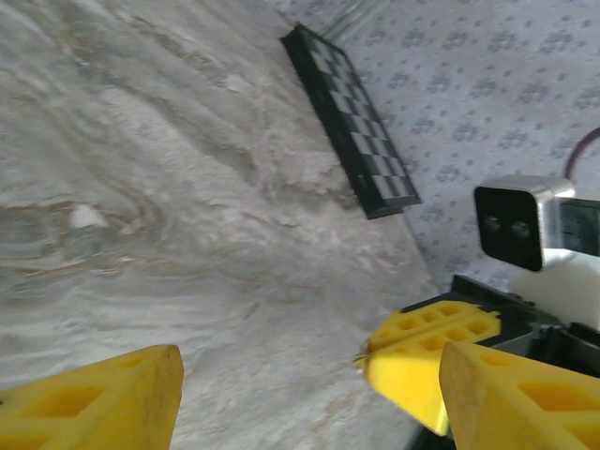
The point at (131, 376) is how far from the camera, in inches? around 2.8 in
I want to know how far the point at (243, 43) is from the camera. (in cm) around 52.5 cm
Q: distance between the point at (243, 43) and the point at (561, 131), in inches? around 21.8 in
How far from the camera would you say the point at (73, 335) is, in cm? around 20.8 cm
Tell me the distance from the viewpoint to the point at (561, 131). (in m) around 0.631 m
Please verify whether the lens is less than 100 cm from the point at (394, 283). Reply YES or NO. YES
